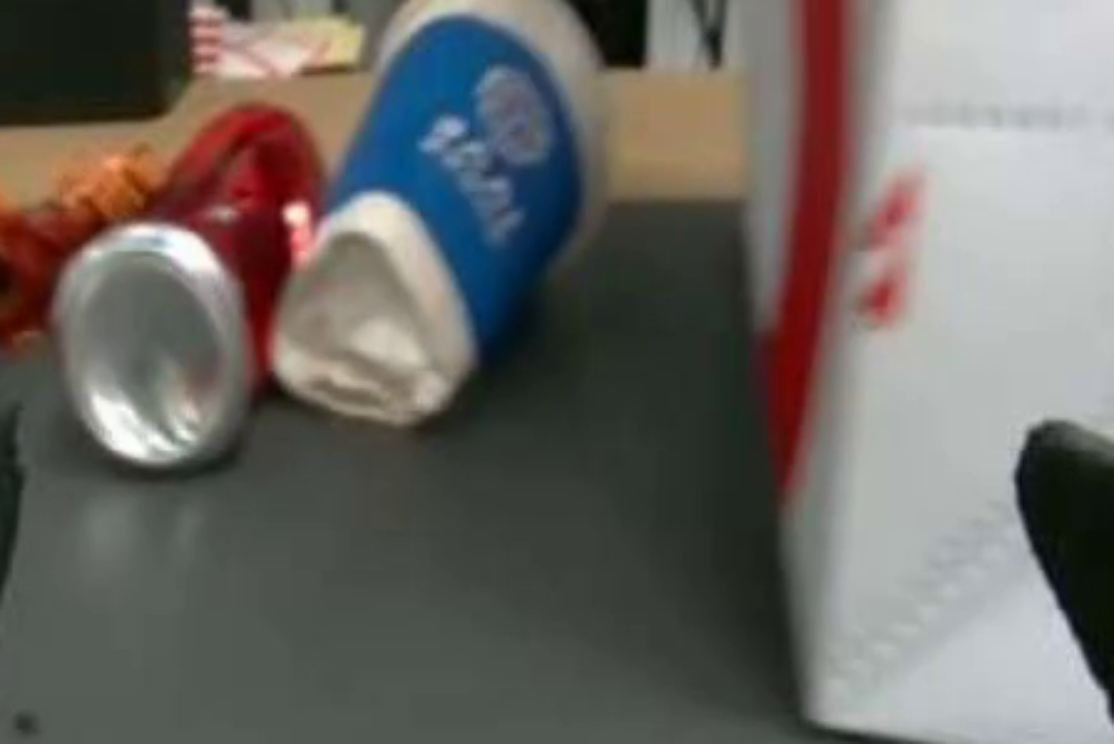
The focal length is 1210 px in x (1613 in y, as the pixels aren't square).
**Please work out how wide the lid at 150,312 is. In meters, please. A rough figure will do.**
About 0.05m.

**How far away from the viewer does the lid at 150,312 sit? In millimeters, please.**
About 340mm.

